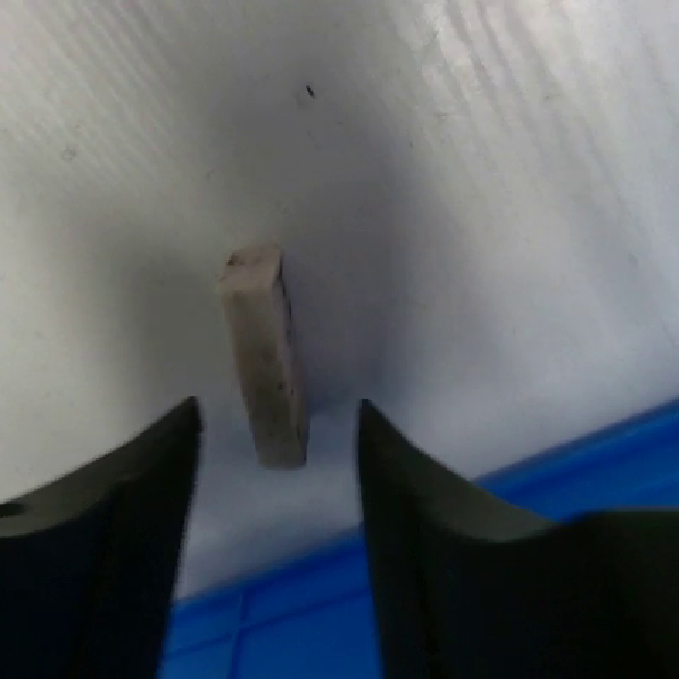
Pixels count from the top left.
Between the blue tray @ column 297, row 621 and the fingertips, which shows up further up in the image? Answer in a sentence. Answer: The fingertips are further up in the image.
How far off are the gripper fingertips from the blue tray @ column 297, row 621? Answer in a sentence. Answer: That's about 73 millimetres.
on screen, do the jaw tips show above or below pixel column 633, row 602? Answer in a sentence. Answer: In the photo, the jaw tips are above pixel column 633, row 602.
